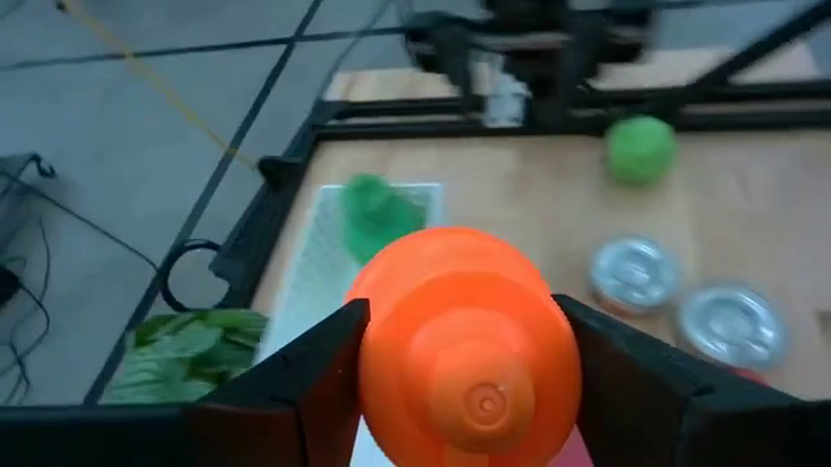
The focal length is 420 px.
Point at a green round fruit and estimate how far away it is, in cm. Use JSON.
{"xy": [639, 147], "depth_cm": 47.8}
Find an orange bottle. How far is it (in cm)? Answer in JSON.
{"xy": [469, 344], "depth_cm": 7.5}
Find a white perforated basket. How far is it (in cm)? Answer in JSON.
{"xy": [312, 247], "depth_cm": 45.3}
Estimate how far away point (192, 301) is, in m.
1.61
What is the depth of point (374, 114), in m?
0.69
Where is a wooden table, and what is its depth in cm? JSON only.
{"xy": [545, 206], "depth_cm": 53.5}
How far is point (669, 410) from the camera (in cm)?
6.2
